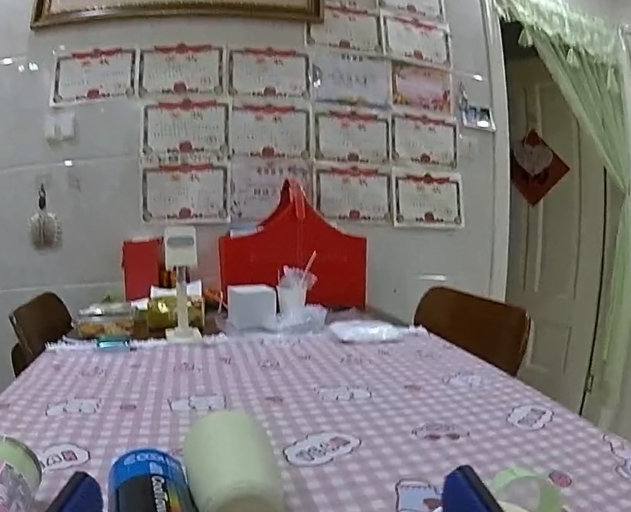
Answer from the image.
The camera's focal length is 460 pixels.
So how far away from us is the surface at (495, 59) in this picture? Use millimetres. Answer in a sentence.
In this image, the depth of the surface at (495, 59) is roughly 1633 millimetres.

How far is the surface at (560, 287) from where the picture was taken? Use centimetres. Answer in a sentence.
The estimated depth of the surface at (560, 287) from the camera is 220.0 centimetres.

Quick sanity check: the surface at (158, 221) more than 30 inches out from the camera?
yes

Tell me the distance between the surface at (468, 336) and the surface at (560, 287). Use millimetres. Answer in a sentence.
The distance separating the surface at (468, 336) and the surface at (560, 287) is roughly 1482 millimetres.

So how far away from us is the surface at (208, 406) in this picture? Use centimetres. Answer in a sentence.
The surface at (208, 406) has a depth from the camera of 57.1 centimetres.

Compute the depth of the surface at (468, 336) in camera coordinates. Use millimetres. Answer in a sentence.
The surface at (468, 336) lies at roughly 1046 millimetres from the camera.

